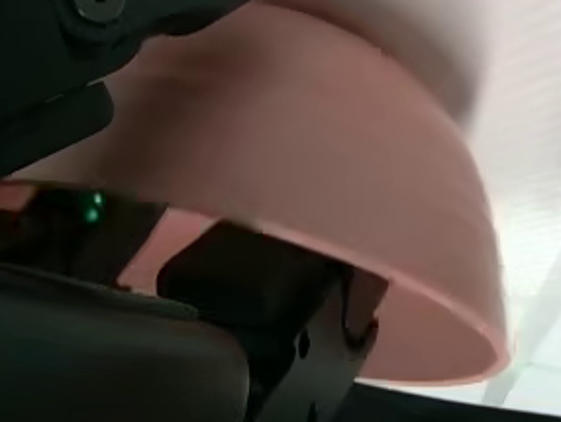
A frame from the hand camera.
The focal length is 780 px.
I need the actual distance from point (126, 26) to point (2, 120), not the on-screen one. Roughly is fine. Write numbers in words. Answer: eighteen millimetres
At what distance from the camera does point (220, 128) appear? Roughly is fine. Write numbers in words. Answer: one hundred twenty-one millimetres
Looking at this photo, is point (509, 173) or point (540, 326) farther from where the picture was taken? Answer: point (540, 326)
please estimate depth for point (126, 26)
Roughly is fine. Write numbers in words. Answer: ninety millimetres
Could you estimate how far point (46, 311) is from the camera? Roughly is fine. Write numbers in words. Answer: sixty-eight millimetres
Please compute the straight-line distance between point (220, 128) and point (542, 181). Roughly is fine. Write numbers in words. Answer: one hundred thirty-five millimetres
